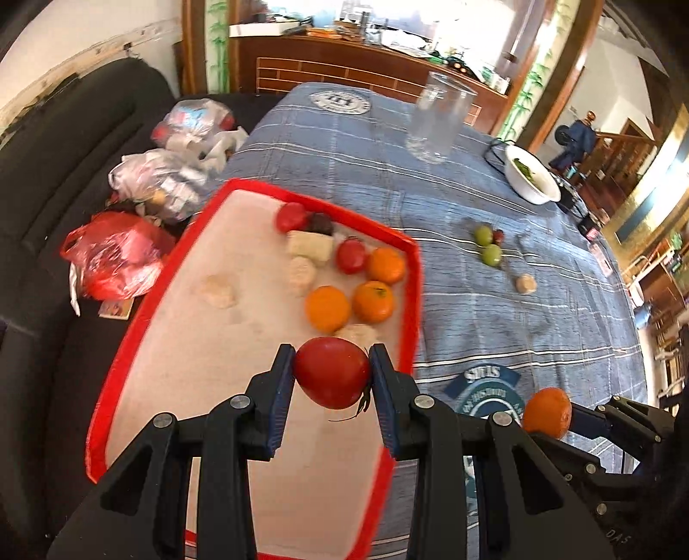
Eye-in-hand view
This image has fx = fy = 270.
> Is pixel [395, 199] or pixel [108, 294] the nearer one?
pixel [395, 199]
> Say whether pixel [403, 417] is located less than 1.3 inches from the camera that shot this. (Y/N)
N
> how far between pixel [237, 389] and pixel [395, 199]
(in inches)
10.3 inches
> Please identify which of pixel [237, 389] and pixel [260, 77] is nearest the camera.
pixel [237, 389]
